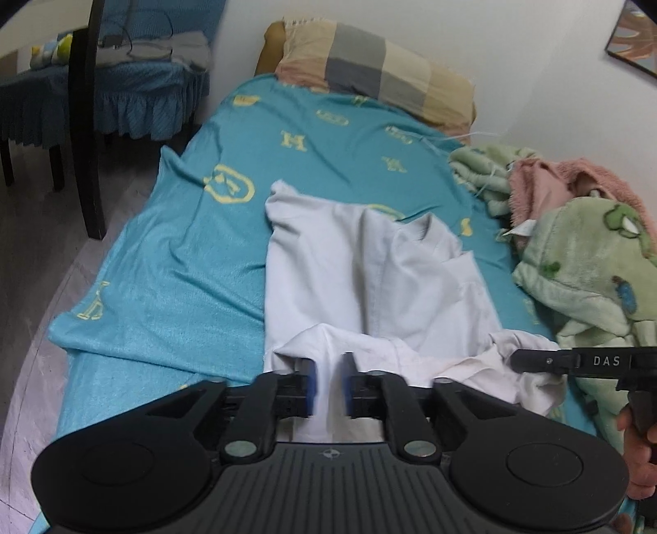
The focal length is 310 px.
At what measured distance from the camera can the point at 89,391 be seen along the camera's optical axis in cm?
16.1

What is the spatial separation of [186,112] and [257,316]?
0.883m

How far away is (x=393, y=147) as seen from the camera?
60.7cm

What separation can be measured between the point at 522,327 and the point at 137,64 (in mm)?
1028

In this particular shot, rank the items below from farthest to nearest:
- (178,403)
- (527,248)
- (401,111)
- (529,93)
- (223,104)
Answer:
(529,93) → (401,111) → (223,104) → (527,248) → (178,403)

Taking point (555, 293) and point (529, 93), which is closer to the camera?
point (555, 293)

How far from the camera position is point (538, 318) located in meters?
0.441

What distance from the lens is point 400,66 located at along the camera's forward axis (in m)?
0.777

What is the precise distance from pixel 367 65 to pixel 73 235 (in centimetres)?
100.2

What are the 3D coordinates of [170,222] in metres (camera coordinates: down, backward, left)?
(-0.068, -0.278, 0.164)

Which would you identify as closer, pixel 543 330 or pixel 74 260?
pixel 543 330

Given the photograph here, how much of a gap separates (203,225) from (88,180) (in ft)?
1.897

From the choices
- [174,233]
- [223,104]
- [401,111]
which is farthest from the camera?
[401,111]

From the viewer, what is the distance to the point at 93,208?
60.0cm

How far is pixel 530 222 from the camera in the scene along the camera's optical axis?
0.502 meters

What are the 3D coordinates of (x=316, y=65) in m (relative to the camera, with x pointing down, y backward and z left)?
(-0.639, -0.716, 0.042)

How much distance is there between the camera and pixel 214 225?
27.6 cm

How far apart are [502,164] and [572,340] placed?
500mm

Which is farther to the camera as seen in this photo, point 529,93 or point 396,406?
point 529,93

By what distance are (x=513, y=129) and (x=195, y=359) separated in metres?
1.557

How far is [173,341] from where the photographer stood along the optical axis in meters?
0.196

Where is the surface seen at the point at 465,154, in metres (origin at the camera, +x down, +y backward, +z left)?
(-0.357, -0.711, -0.359)

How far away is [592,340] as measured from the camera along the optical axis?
1.105 feet
